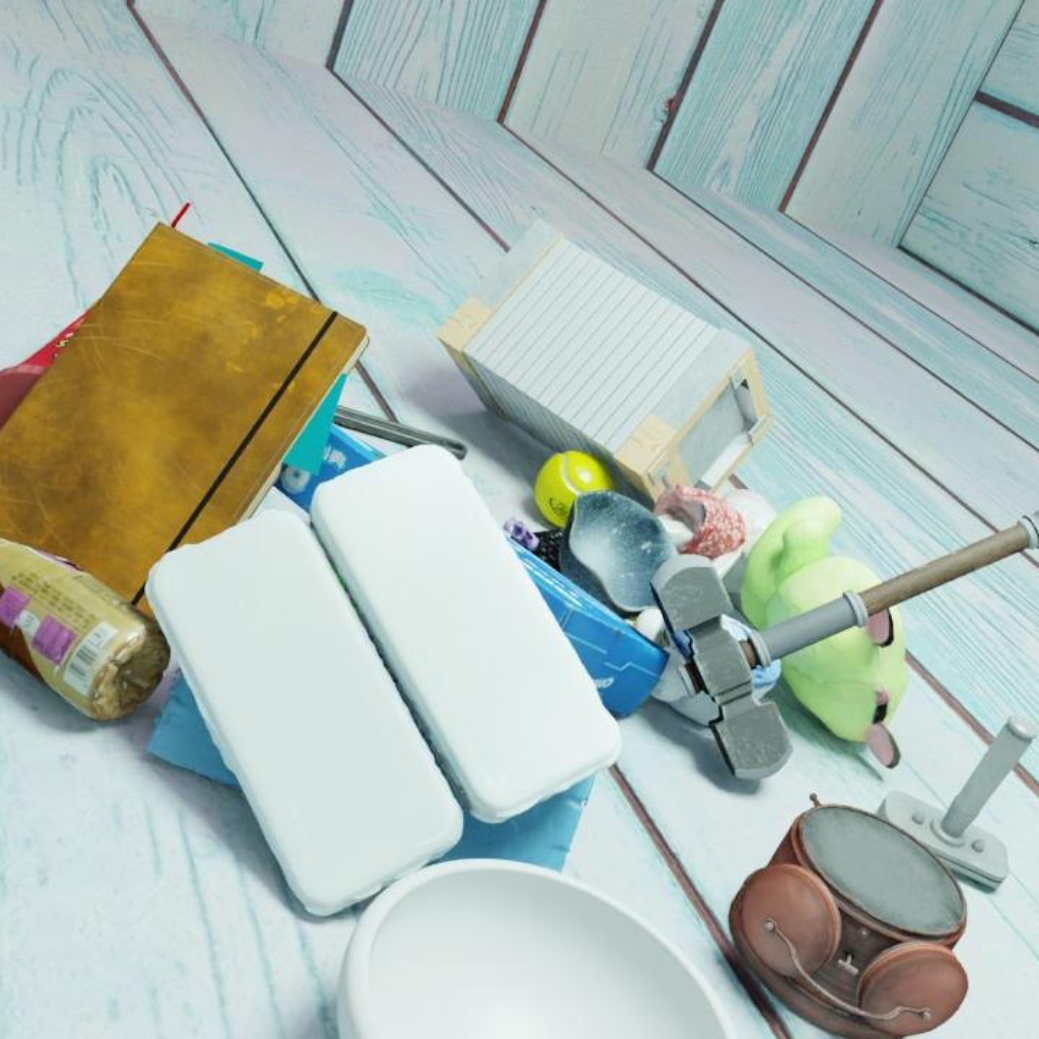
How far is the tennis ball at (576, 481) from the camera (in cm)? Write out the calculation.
Edges: (537, 507), (598, 460)
Real span ≈ 6.4 cm
Apparent span = √((598 - 537)² + (507 - 460)²) = 77 px
Focal length ≈ 1320 px
Distance from the camera = focal length · real span / apparent span = 1320 · 6.4 / 77 = 109.7 cm
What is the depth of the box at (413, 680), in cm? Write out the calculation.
Edges: (266, 509), (449, 854)
Real span ≈ 20.1 cm
Apparent span = √((449 - 266)² + (854 - 509)²) = 391 px
Distance from the camera = focal length · real span / apparent span = 1320 · 20.1 / 391 = 67.9 cm
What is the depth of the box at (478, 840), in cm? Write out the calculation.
Edges: (155, 724), (578, 829)
Real span ≈ 24.0 cm
Apparent span = √((578 - 155)² + (829 - 724)²) = 436 px
Distance from the camera = focal length · real span / apparent span = 1320 · 24.0 / 436 = 72.7 cm
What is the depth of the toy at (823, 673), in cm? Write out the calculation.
Edges: (767, 525), (898, 761)
Real span ≈ 20.3 cm
Apparent span = √((898 - 767)² + (761 - 525)²) = 270 px
Distance from the camera = focal length · real span / apparent span = 1320 · 20.3 / 270 = 99.2 cm
